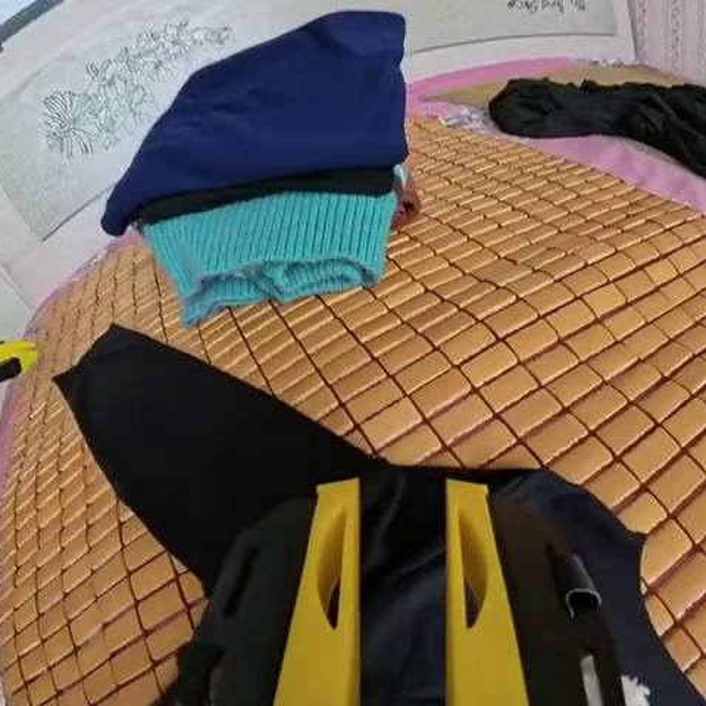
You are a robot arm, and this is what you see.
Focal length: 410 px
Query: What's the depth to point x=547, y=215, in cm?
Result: 34.0
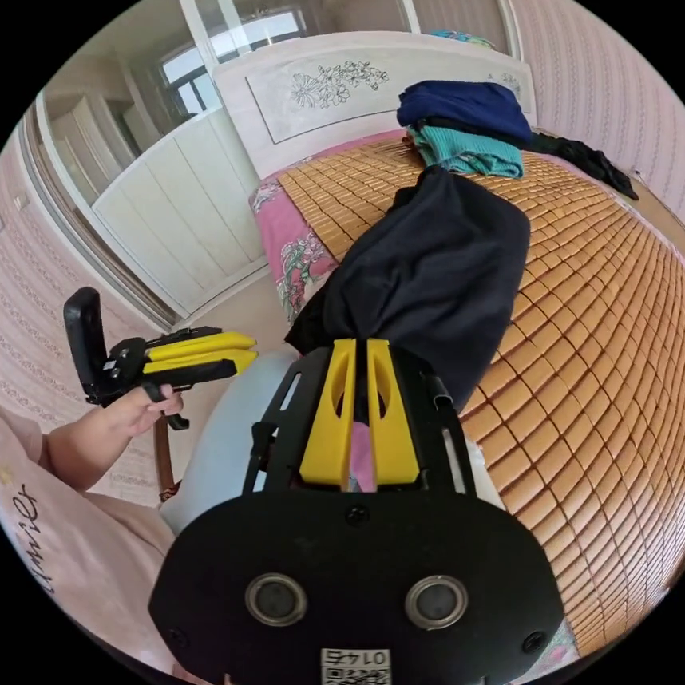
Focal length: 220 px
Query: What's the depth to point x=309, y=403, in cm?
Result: 8.1
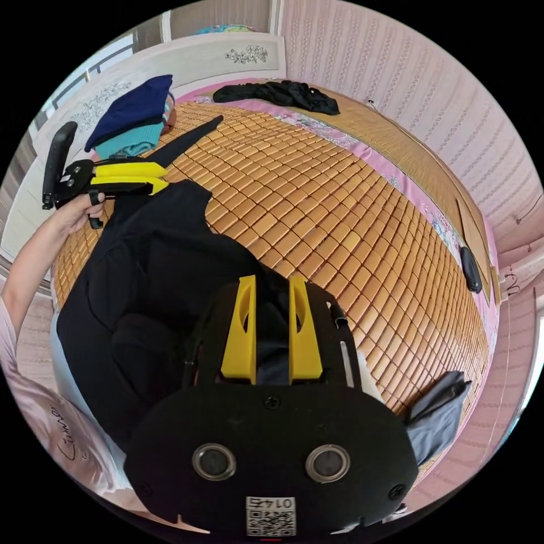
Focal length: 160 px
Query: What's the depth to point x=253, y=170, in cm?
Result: 25.0
